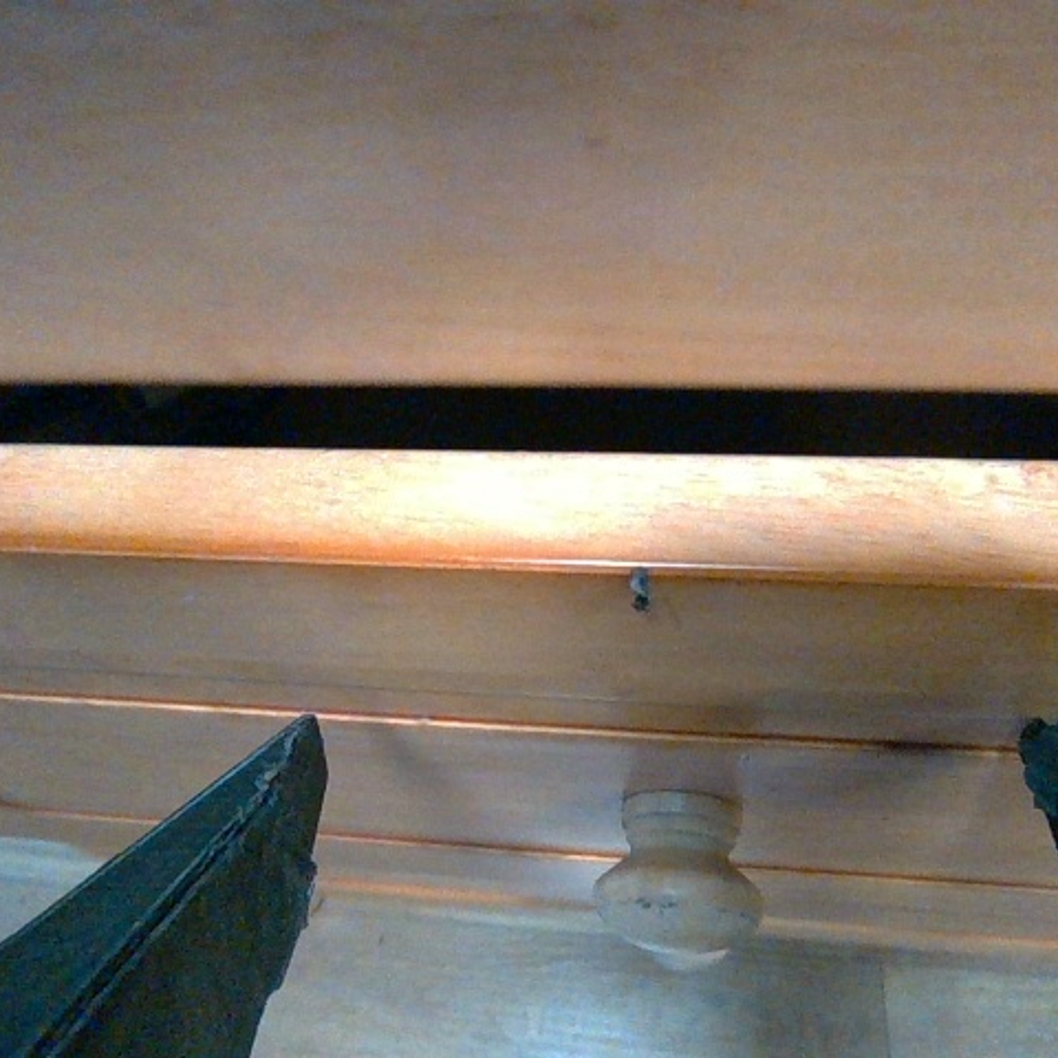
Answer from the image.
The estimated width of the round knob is 2.0 centimetres.
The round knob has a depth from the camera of 11.5 centimetres.
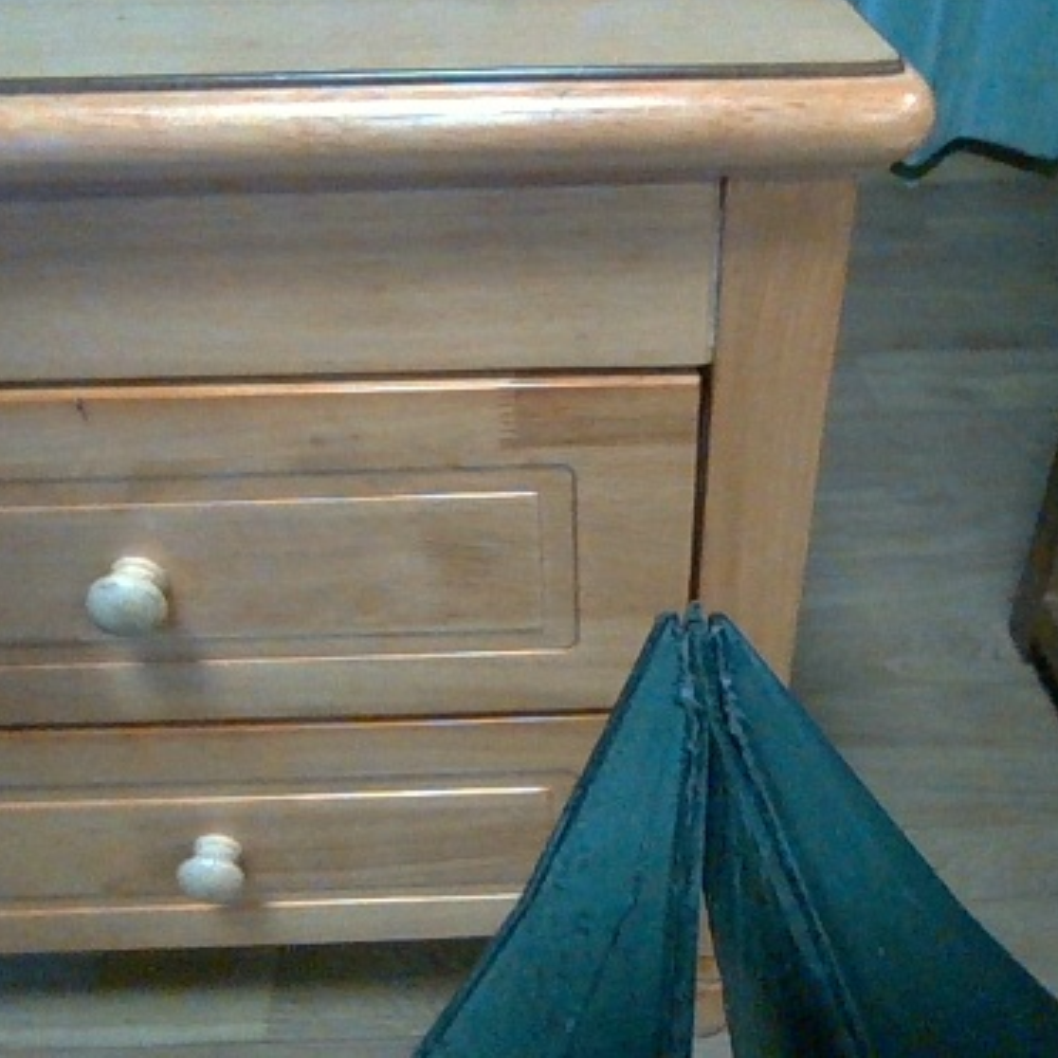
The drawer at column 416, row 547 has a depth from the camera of 37.4 centimetres.
